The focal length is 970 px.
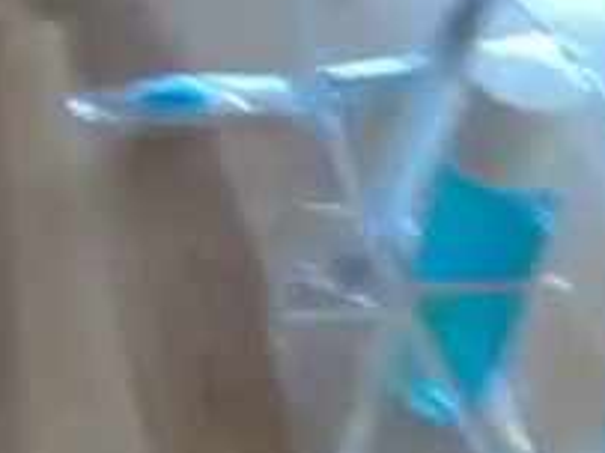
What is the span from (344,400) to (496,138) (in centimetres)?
8.7

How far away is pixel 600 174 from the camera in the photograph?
1.134 feet

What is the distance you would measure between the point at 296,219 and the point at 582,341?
92 millimetres

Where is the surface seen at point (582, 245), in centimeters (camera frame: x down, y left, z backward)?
(0.7, -8.8, -31.3)

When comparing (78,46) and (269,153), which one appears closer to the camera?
(269,153)

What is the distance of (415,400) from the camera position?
242mm

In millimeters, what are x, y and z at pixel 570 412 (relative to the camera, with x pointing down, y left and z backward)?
(50, -71, -257)

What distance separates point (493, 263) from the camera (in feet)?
0.666

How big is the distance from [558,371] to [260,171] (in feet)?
0.371

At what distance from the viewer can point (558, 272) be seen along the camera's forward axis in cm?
30.1

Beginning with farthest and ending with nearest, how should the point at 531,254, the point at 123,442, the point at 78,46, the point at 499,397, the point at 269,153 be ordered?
the point at 78,46 > the point at 269,153 > the point at 499,397 > the point at 123,442 > the point at 531,254

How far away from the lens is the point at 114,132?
12.67 inches

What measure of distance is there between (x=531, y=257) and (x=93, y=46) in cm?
21.4

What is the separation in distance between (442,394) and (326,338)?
4.2 cm

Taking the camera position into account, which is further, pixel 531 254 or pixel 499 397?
pixel 499 397

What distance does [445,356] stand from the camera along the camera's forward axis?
0.730 feet

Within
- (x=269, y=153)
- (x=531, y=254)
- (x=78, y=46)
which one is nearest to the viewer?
(x=531, y=254)

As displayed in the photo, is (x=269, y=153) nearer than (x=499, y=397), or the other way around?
(x=499, y=397)

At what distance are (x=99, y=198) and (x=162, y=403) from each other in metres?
0.083

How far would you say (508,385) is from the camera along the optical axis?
0.259m

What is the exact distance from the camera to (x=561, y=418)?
25.4 cm

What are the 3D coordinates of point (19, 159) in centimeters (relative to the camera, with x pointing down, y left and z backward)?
(-2.1, 9.0, -30.4)

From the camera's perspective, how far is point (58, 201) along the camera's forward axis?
0.291 m
